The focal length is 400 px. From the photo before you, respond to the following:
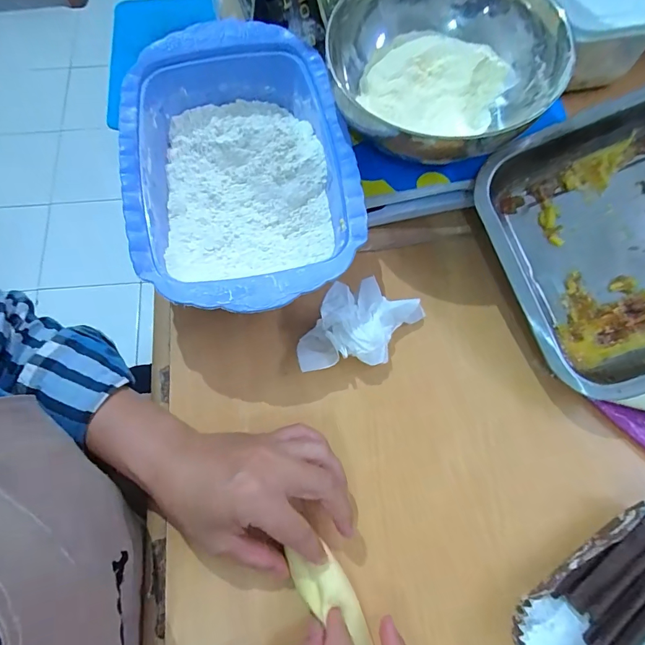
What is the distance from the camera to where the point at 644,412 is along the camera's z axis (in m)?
0.329

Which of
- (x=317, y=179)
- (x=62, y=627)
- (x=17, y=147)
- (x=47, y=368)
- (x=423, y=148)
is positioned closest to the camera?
(x=62, y=627)

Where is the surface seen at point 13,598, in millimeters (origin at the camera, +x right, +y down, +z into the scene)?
(-113, 101, 134)

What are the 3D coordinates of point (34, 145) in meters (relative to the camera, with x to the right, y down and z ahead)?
(-1.004, -0.615, 1.324)

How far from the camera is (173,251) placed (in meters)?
0.315

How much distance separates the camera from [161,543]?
27.5cm

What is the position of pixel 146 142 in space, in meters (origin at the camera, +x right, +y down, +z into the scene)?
(-0.147, -0.149, 0.326)

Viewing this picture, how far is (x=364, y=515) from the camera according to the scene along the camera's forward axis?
0.972 ft

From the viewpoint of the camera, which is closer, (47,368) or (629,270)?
(47,368)

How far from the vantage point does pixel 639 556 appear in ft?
0.941

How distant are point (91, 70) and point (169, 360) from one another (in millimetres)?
1559

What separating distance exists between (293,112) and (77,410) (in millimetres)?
326

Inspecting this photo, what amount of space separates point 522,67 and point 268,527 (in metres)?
0.397

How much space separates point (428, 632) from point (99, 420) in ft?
0.866

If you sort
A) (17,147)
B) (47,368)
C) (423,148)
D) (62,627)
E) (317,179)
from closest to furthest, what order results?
(62,627) → (47,368) → (423,148) → (317,179) → (17,147)

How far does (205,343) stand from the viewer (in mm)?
334

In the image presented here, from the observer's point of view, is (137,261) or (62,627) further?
(137,261)

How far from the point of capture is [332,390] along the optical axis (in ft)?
1.060

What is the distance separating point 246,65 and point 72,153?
132.9 centimetres

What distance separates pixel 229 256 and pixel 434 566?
277 mm

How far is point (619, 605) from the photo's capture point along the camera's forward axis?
10.78 inches

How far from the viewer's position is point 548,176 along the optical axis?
0.356 metres

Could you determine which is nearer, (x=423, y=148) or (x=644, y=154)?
(x=423, y=148)
